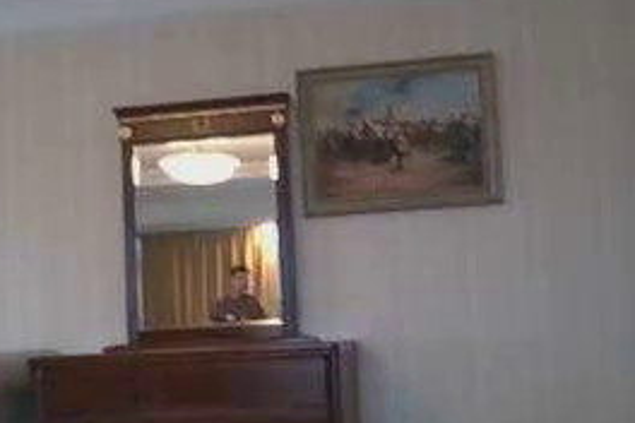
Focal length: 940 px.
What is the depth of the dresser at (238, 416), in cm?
336.6
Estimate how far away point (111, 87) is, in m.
3.857
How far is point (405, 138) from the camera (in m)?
3.665
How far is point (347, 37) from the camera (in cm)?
372.6
